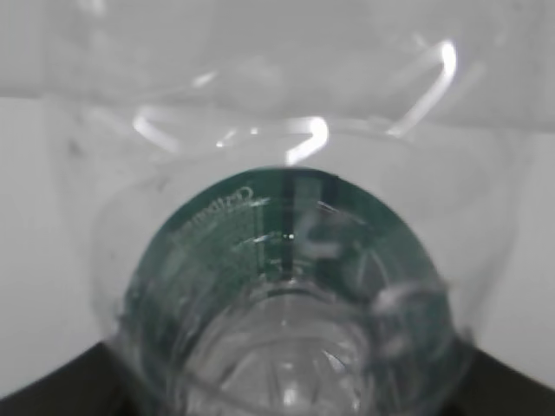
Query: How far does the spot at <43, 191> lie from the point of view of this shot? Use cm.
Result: ~25.4 cm.
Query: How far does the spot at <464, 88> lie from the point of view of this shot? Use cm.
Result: ~33.5 cm.
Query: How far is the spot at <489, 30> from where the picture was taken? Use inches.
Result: ~12.3 in.
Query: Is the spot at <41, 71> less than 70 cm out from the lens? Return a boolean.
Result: True
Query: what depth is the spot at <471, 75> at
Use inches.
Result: ~13.0 in.
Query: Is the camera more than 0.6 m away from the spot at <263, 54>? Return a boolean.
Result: False
